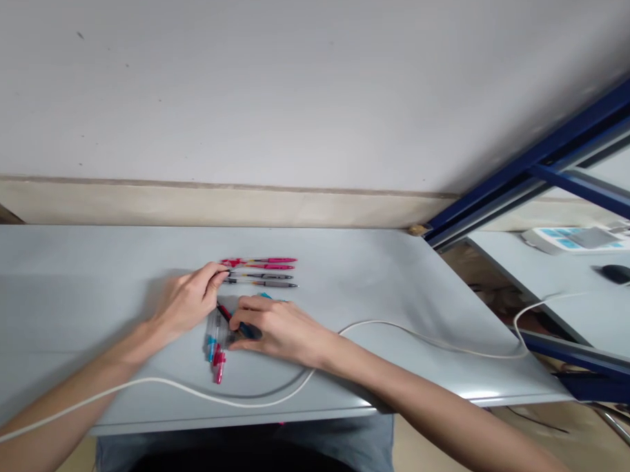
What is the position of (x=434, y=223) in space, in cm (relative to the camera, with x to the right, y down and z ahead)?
(25.5, -3.8, 60.1)

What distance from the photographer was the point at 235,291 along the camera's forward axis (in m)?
0.351

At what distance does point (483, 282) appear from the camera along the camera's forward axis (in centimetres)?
119.3

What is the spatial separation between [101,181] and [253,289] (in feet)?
1.222

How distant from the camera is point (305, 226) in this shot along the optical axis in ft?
1.704

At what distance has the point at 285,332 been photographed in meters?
0.254

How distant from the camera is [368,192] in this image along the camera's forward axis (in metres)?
0.490

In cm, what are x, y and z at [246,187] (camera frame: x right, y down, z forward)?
(-12.8, -12.4, 39.7)

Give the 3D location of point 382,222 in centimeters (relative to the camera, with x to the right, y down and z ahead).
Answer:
(14.5, -4.1, 57.3)

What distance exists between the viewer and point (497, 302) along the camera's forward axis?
4.290ft

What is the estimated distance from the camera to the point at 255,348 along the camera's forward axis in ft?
0.876

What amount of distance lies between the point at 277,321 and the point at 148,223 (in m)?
0.391

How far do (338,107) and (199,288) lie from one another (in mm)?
963

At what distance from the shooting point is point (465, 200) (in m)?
0.549

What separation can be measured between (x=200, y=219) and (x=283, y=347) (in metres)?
0.345

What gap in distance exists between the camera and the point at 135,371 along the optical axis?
20.9 cm

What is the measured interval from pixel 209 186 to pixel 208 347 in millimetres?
345
